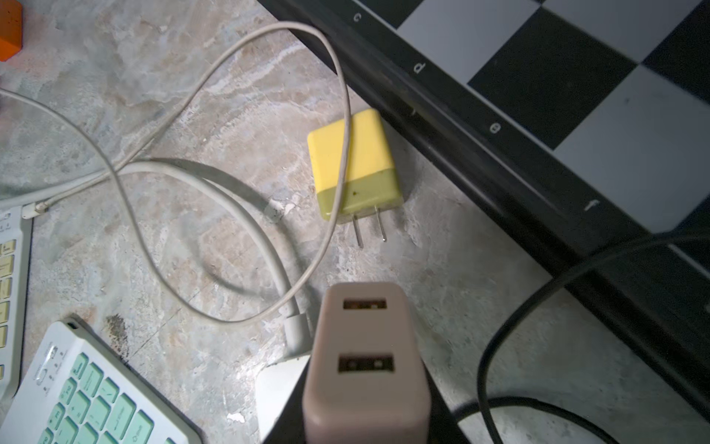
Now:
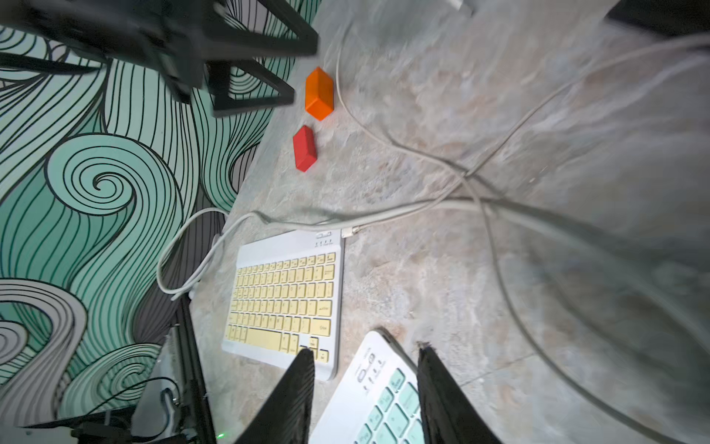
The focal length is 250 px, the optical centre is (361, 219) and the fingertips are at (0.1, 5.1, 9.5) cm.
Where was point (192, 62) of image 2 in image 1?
out of view
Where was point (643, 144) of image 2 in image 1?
[268, 110]
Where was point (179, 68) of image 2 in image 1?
out of view
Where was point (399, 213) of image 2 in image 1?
[85, 181]
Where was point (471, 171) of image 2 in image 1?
[161, 131]
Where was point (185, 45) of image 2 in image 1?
out of view
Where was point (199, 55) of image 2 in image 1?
out of view
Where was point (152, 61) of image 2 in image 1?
out of view
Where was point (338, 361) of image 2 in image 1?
[20, 372]
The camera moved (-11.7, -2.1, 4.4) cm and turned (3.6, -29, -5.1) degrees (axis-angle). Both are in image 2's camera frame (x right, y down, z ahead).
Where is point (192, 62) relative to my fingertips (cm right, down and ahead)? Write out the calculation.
Match in image 1: out of view, so can't triangulate
Depth by eye ≈ 16.4 cm
Right of the camera ≈ -11.1 cm
Down from the camera ≈ -9.7 cm
Offset = (right, down, depth) - fingertips = (-11.1, -9.7, 16.4) - (0.1, 5.1, 9.5) = (-11.2, -14.8, 6.9) cm
Between the fingers? no
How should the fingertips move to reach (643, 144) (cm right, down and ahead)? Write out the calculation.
Match in image 1: (268, 110)
Lens distortion: small
Without the rotation = (268, 110) rotated by (-3.6, 29, 5.1) degrees = (408, 131)
Disparity in x = 408 - 643 = -235 px
Pixels from centre = 408 - 361 = 47 px
Depth = (focal length * move right - pixels from centre * move ahead) / disparity = (250 * (-11.7) - 47 * 4.4) / (-235) = (-2925 - 206.8) / (-235) = -3131.8 / (-235) = 13.3 cm
Right of the camera ≈ 15.1 cm
Down from the camera ≈ -3.7 cm
Offset = (right, down, depth) - fingertips = (15.1, -3.7, 13.3) - (0.1, 5.1, 9.5) = (15.0, -8.8, 3.8) cm
Between the fingers? no
